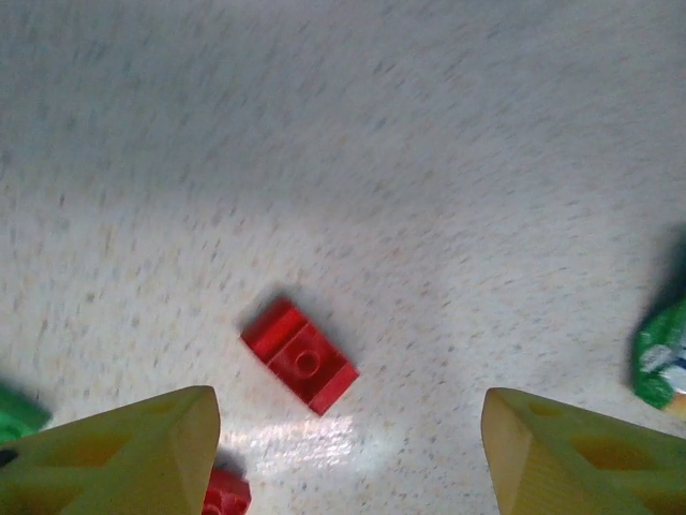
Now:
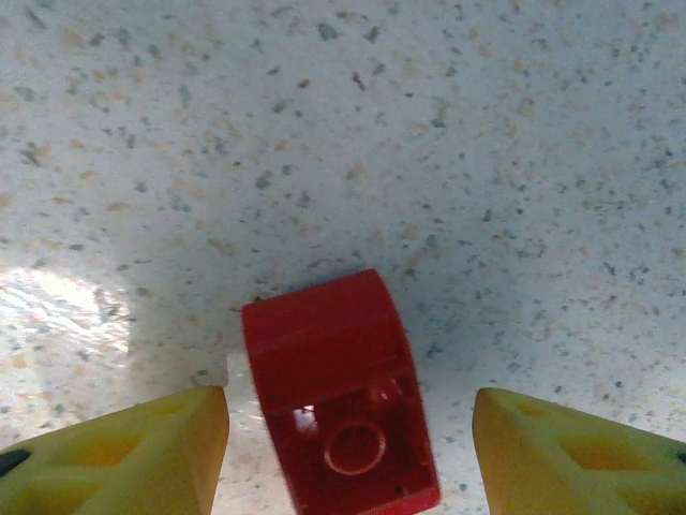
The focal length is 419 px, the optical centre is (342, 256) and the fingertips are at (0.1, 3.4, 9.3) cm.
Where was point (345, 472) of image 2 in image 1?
[306, 376]
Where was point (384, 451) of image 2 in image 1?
[318, 361]
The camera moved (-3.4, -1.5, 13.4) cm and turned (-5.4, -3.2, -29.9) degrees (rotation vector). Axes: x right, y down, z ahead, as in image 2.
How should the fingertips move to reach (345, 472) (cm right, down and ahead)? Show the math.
In image 1: (306, 376)
Lens distortion: small
Without the rotation = (306, 376) rotated by (5.4, 3.2, 29.9) degrees = (285, 308)
Parallax in y = 308 - 472 = -164 px
Pixels from centre = 308 - 256 = 52 px
Depth = (focal length * move down - pixels from centre * move ahead) / parallax = (419 * (-1.5) - 52 * 13.4) / (-164) = (-628.5 - 696.8) / (-164) = -1325.3 / (-164) = 8.1 cm
Right of the camera = (x - centre x) * depth / focal length = (345 - 342) * 8.1 / 419 = 0.1 cm
Down from the camera = (y - centre y) * depth / focal length = (472 - 256) * 8.1 / 419 = 4.2 cm
From the fingertips = (right, down, depth) - fingertips = (0.1, 4.2, 8.1) - (0.1, 3.4, 9.3) = (0.0, 0.8, -1.2) cm
Between the fingers? yes
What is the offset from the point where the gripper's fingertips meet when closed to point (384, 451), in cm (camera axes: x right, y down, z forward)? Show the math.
In image 1: (318, 361)
Lens distortion: small
Without the rotation = (318, 361) rotated by (5.4, 3.2, 29.9) degrees = (302, 302)
Parallax in y = 302 - 451 = -149 px
Pixels from centre = 302 - 256 = 46 px
Depth = (focal length * move down - pixels from centre * move ahead) / parallax = (419 * (-1.5) - 46 * 13.4) / (-149) = (-628.5 - 616.4) / (-149) = -1244.9 / (-149) = 8.4 cm
Right of the camera = (x - centre x) * depth / focal length = (384 - 342) * 8.4 / 419 = 0.8 cm
Down from the camera = (y - centre y) * depth / focal length = (451 - 256) * 8.4 / 419 = 3.9 cm
From the fingertips = (right, down, depth) - fingertips = (0.8, 3.9, 8.4) - (0.1, 3.4, 9.3) = (0.7, 0.5, -0.9) cm
Between the fingers? yes
